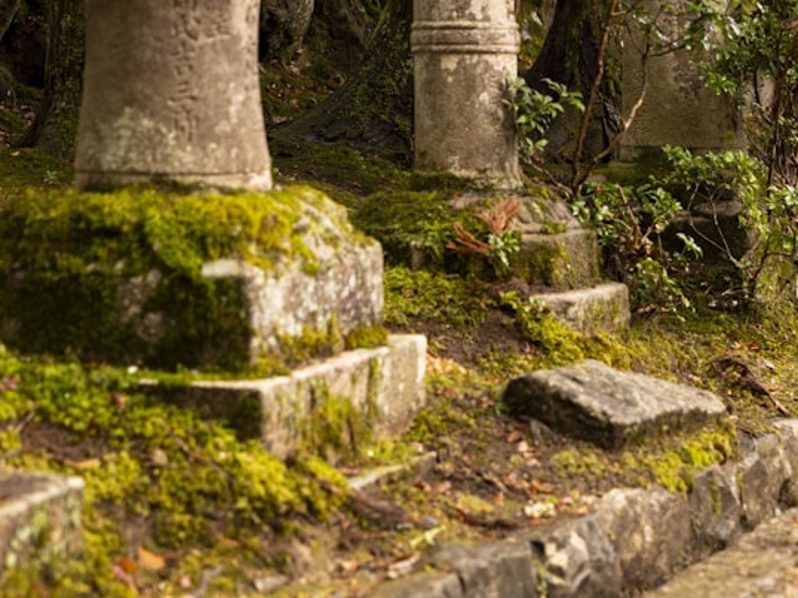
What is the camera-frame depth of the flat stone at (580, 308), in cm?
738.3
